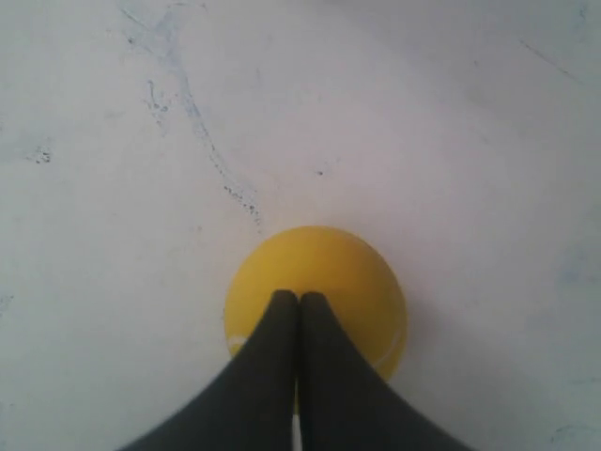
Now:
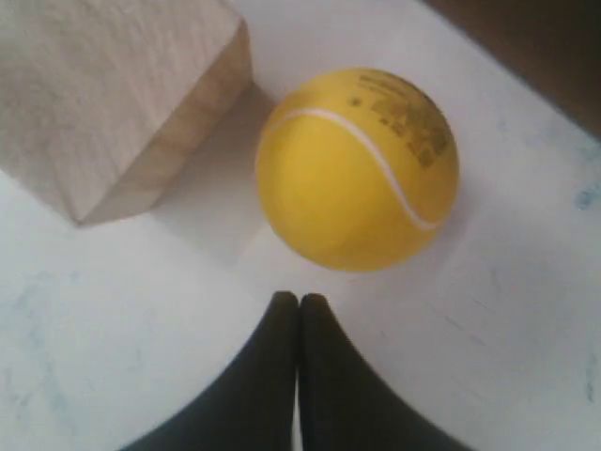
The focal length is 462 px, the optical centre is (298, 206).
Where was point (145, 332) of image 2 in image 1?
[262, 48]
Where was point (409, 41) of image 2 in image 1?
out of view
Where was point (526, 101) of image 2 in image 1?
out of view
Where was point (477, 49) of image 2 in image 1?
out of view
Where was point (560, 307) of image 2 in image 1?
out of view
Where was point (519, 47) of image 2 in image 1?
out of view
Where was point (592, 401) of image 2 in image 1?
out of view
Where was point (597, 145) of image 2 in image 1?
out of view
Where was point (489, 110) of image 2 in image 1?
out of view
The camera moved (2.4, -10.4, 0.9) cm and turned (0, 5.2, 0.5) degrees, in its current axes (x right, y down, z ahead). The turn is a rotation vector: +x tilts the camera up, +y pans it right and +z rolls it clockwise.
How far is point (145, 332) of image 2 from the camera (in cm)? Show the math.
Same point in image 1: (262, 48)
Lens distortion: small
Without the rotation = (262, 48) rotated by (0, -5.2, -0.5) degrees = (218, 47)
Disparity in y = 47 - 332 = -285 px
Pixels from centre = 47 - 206 = -159 px
Depth = (focal length * move down - pixels from centre * move ahead) / disparity = (462 * (-10.4) - (-159) * 0.9) / (-285) = (-4804.8 - (-143.1)) / (-285) = -4661.7 / (-285) = 16.4 cm
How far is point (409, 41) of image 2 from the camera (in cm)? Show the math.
Same point in image 1: out of view, so can't triangulate
Depth ≈ 17.8 cm
